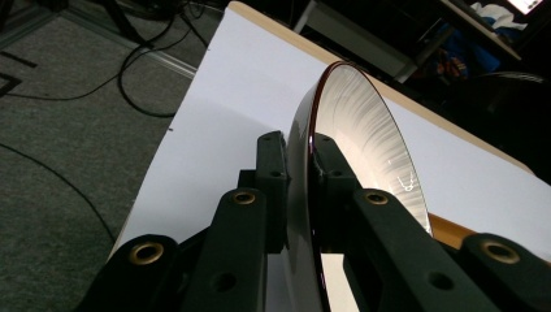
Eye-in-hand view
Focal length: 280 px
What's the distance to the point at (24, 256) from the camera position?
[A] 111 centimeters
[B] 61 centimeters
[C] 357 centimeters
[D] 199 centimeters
B
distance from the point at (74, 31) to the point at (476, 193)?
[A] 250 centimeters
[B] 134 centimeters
B
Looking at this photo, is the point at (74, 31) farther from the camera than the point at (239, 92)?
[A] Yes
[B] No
A
